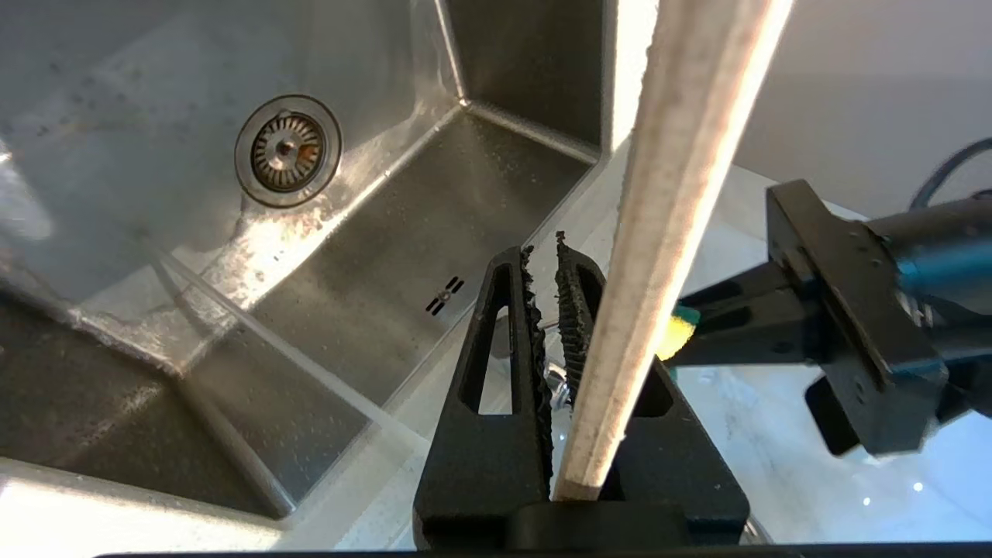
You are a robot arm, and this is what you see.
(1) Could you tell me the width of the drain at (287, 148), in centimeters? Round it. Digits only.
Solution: 11
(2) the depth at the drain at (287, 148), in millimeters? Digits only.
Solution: 496
